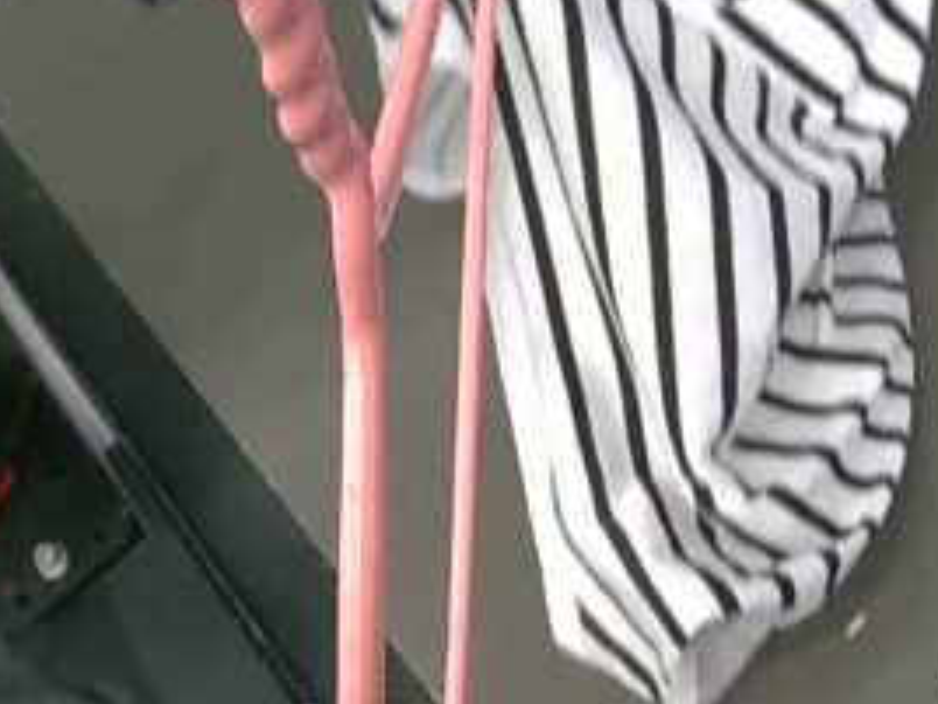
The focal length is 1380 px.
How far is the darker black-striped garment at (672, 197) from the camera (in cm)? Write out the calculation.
Real size: about 13.4 cm
Edges: (495, 184), (889, 215)
Apparent size = sqrt((889 - 495)^2 + (215 - 184)^2) = 395 px
Distance = focal length * real size / apparent size = 1380 * 13.4 / 395 = 46.8 cm
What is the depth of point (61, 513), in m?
0.548
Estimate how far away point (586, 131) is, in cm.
40.1
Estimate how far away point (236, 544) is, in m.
0.530
